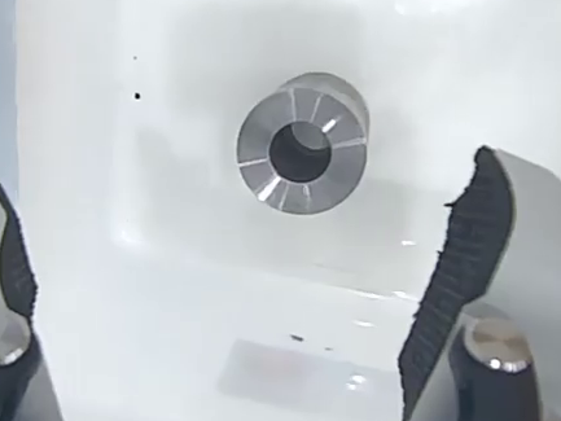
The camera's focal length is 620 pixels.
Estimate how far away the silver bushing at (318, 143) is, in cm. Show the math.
Physical size ~ 3.7 cm
Opposite edges: (237, 143), (366, 143)
Apparent size = 366 - 237 = 129 px
Distance = focal length * physical size / apparent size = 620 * 3.7 / 129 = 17.8 cm
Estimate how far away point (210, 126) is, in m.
0.233
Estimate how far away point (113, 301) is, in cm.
25.0
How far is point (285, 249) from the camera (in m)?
0.238
